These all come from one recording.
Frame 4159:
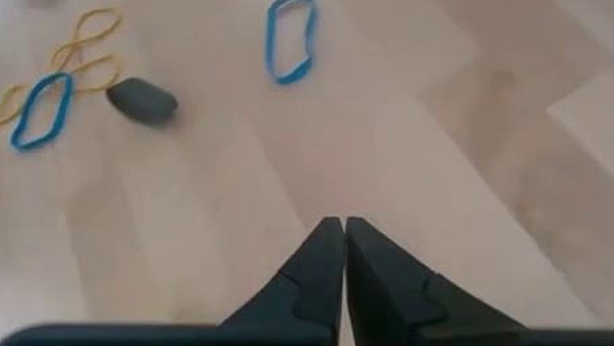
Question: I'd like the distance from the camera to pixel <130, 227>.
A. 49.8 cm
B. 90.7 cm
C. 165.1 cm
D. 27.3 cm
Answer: D

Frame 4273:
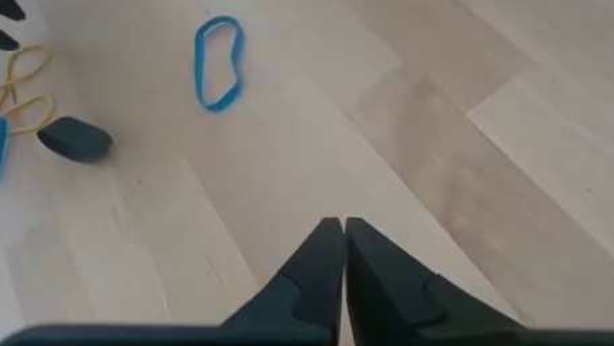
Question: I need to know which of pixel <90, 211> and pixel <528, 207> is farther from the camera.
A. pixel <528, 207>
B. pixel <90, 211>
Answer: B

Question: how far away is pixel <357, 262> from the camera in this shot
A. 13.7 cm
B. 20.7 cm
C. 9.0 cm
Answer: C

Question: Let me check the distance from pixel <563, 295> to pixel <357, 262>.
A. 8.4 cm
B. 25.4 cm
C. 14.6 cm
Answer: C

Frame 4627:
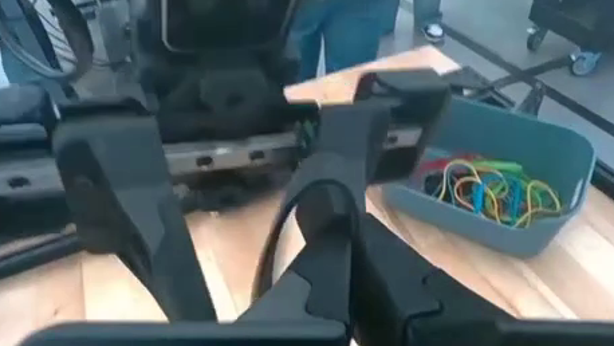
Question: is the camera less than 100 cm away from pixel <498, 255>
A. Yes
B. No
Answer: A

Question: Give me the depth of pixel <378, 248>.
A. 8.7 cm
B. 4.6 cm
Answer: A

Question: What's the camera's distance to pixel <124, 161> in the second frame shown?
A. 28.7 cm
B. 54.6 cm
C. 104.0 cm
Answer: A

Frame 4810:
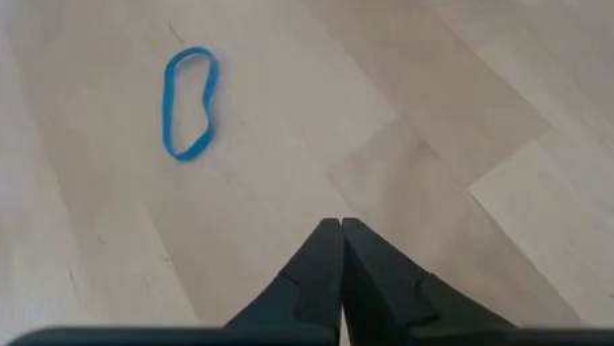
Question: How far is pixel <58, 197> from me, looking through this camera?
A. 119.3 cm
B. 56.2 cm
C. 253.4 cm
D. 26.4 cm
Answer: D

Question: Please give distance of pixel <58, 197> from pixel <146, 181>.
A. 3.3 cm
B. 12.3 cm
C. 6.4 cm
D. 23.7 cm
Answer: C

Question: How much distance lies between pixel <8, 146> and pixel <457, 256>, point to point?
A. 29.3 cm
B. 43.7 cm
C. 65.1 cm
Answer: A

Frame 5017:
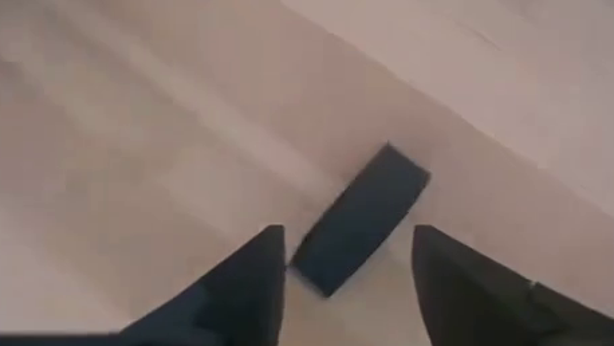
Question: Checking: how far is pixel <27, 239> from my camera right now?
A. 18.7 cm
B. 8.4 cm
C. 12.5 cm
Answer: A

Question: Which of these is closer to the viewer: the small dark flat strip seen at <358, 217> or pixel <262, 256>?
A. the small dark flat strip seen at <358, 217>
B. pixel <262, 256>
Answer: B

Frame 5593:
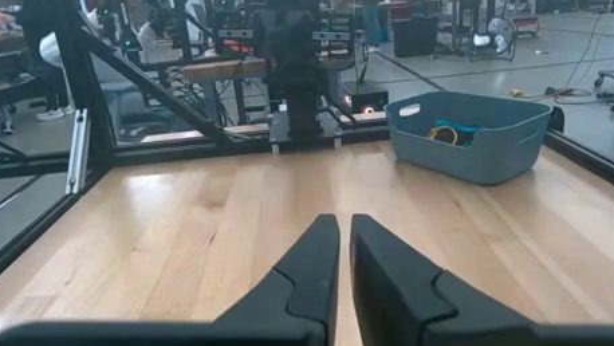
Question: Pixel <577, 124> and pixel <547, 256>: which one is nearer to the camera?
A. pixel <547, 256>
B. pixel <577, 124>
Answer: A

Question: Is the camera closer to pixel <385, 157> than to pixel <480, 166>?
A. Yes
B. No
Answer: B

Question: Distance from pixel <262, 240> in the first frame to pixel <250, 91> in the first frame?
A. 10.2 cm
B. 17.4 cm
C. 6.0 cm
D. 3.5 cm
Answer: A

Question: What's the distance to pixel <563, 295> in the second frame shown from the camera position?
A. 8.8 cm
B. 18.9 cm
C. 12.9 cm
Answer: B

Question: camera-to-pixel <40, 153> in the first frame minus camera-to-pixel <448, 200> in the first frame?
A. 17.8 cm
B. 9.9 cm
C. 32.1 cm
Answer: B

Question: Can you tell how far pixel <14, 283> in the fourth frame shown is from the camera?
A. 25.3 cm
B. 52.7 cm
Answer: A

